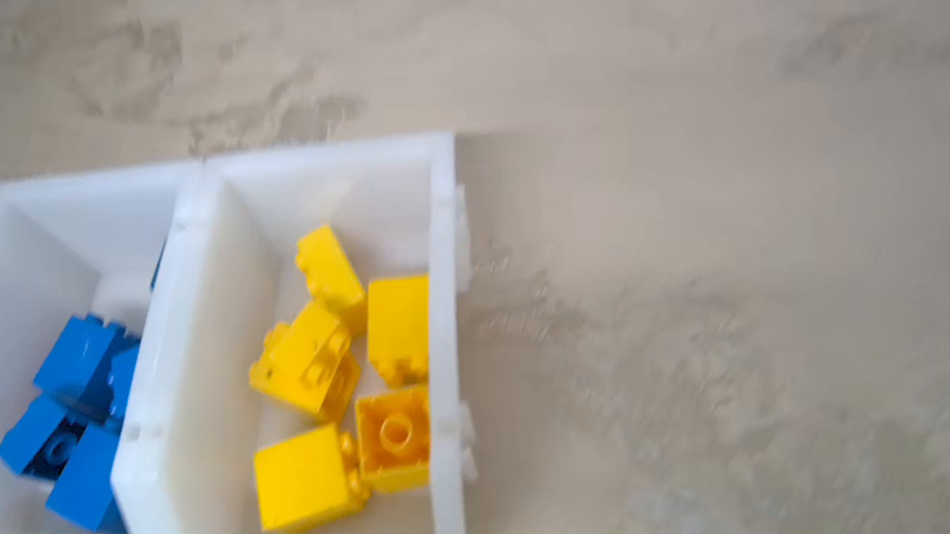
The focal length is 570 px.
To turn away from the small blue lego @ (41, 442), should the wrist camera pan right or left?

Right.

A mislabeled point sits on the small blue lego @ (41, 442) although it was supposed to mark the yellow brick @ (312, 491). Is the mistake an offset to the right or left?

Left.

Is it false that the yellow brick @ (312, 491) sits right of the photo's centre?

Yes.

